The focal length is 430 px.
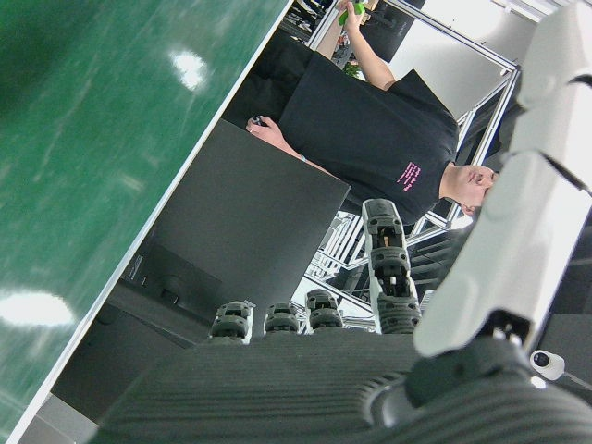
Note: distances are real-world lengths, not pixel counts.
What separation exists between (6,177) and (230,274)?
48.2 centimetres

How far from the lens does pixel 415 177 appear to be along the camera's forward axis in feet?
4.587

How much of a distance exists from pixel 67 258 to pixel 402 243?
0.158 meters

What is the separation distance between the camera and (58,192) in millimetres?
165

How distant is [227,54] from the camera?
0.252 meters

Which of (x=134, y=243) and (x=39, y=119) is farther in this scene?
(x=134, y=243)

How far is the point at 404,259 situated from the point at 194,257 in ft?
1.512

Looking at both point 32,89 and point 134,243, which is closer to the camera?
point 32,89

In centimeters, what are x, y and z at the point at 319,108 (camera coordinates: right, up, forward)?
(7.2, 37.8, 139.3)

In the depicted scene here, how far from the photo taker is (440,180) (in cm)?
141.1

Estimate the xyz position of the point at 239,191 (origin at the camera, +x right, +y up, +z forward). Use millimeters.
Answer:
(-82, 48, 608)

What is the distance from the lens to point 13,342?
19.7cm

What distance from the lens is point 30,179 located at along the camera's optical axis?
147 mm

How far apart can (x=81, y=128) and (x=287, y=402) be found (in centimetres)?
13.2

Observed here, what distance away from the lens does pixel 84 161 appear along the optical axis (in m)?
0.170

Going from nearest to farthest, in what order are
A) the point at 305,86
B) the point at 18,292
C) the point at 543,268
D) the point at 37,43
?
1. the point at 543,268
2. the point at 37,43
3. the point at 18,292
4. the point at 305,86

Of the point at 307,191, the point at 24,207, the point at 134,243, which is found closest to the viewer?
the point at 24,207

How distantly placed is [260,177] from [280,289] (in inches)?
6.37

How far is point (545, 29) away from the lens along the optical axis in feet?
0.274

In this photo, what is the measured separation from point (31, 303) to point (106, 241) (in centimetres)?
5.1

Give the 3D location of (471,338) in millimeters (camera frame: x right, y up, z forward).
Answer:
(28, -18, 68)

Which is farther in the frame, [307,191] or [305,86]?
[305,86]

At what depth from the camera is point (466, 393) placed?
62 mm
